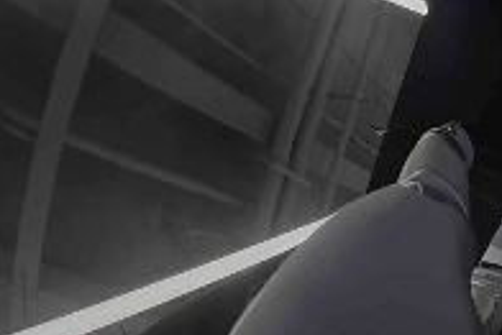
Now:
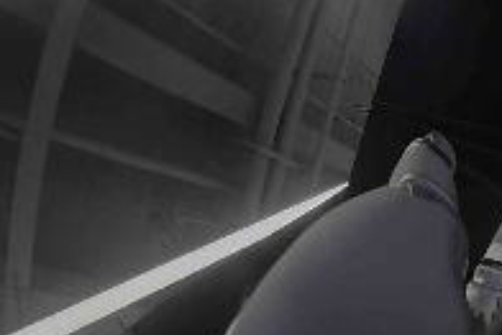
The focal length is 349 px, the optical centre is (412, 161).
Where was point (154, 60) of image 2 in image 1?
[171, 71]
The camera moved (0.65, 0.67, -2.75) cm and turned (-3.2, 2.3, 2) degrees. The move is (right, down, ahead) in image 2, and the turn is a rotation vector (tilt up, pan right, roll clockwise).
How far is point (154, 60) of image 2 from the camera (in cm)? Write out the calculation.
Same point in image 1: (171, 71)
Lens distortion: too large to triangulate
Estimated depth: about 187.3 cm
